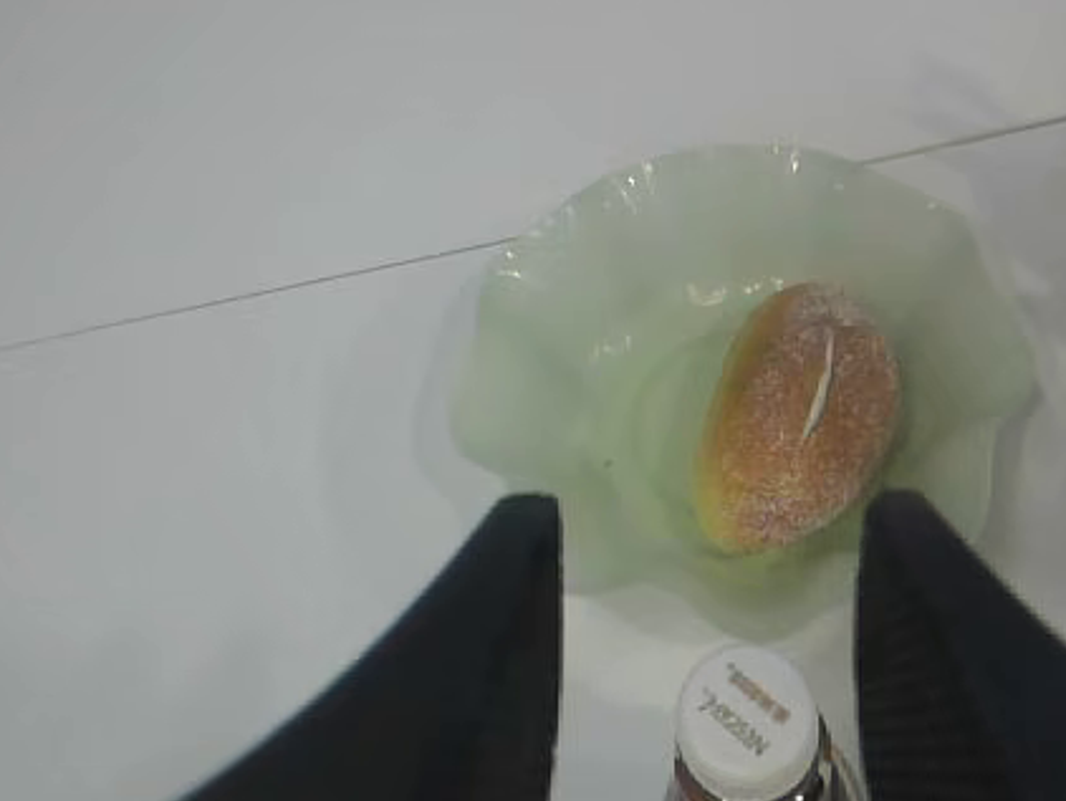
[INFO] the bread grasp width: 6.7 centimetres
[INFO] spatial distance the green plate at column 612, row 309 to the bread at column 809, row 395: 11.9 centimetres
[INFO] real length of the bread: 10.2 centimetres
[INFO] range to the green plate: 53.3 centimetres
